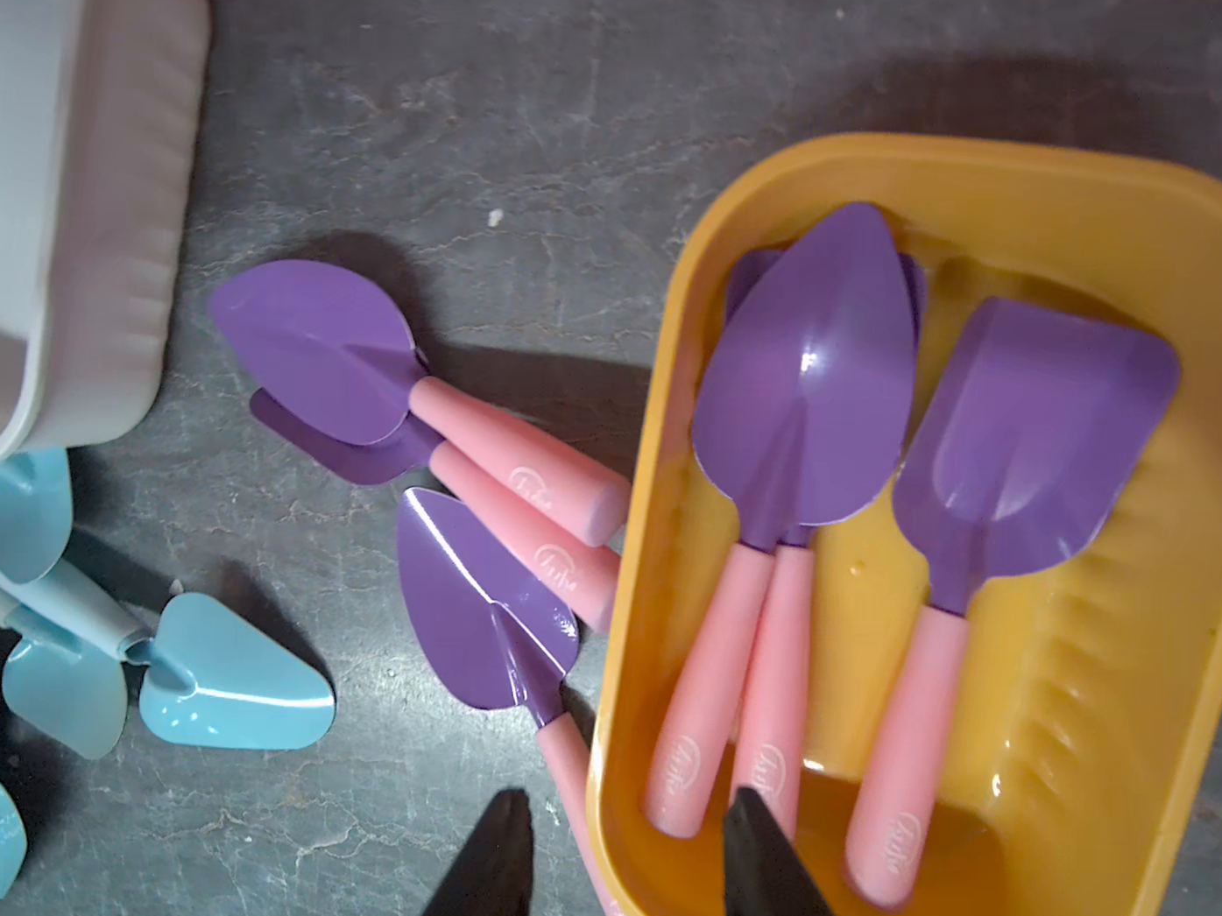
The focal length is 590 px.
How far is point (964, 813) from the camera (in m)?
0.231
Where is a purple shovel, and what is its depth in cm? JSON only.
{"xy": [493, 627], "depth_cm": 27.1}
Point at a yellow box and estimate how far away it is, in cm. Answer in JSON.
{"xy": [1106, 642], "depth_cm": 19.2}
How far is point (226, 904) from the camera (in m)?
0.318
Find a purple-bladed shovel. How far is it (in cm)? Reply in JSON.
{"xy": [802, 405], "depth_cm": 20.8}
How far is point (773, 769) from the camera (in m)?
0.214
